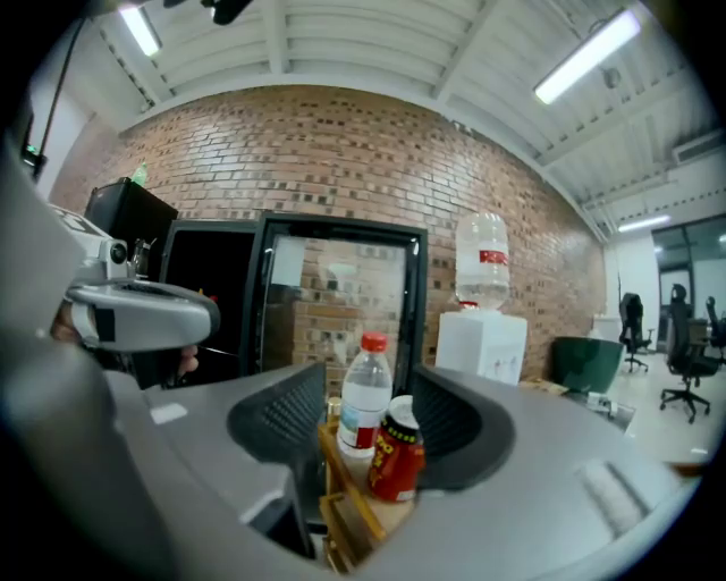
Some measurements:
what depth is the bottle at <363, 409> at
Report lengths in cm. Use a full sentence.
Measured from the camera, the bottle at <363, 409> is 17.1 centimeters away.
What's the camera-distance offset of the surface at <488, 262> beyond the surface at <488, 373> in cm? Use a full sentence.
From the viewpoint, the surface at <488, 262> is farther than the surface at <488, 373> by approximately 11.2 centimeters.
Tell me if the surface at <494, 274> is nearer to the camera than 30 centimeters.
No.
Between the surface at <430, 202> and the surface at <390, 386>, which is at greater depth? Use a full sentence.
Given the surface at <430, 202> and the surface at <390, 386>, the farther one from the lens is the surface at <430, 202>.
